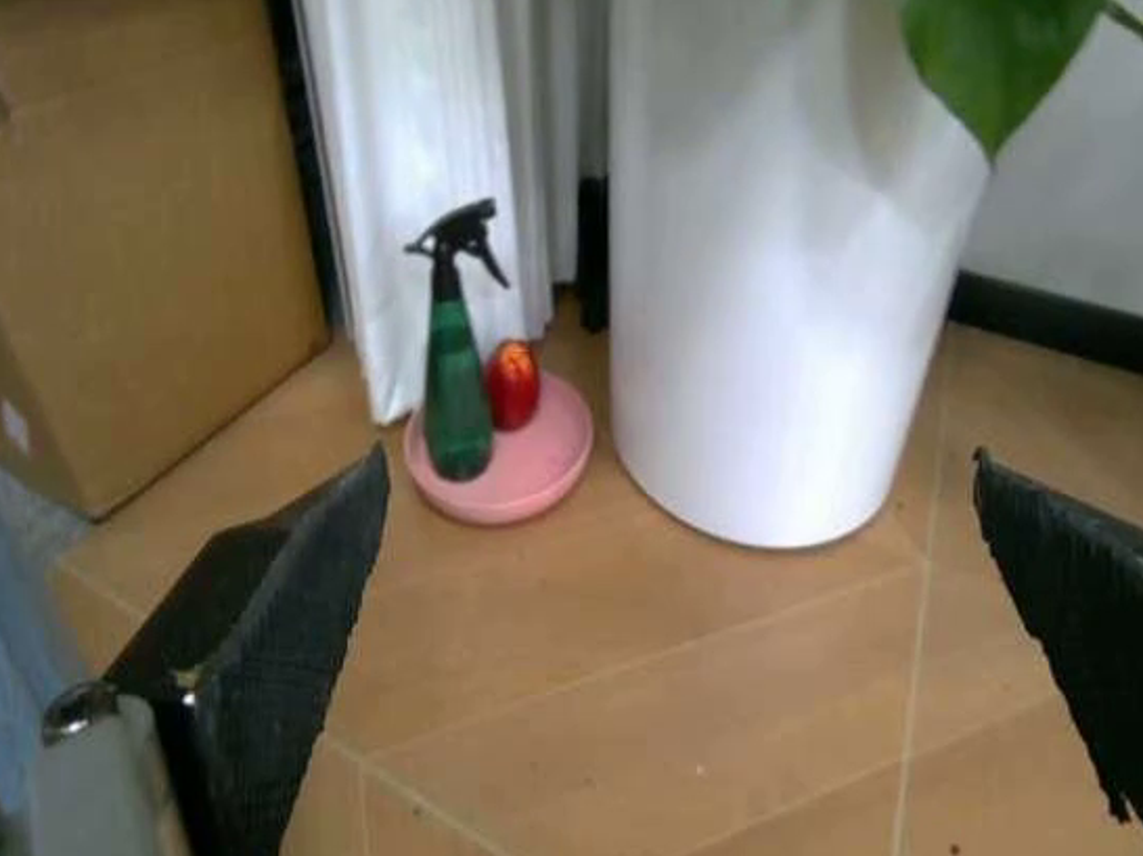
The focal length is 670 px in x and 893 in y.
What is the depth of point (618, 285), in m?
0.708
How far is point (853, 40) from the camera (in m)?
0.464
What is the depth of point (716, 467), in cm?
66.6
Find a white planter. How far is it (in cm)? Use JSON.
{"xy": [794, 252], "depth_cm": 54.4}
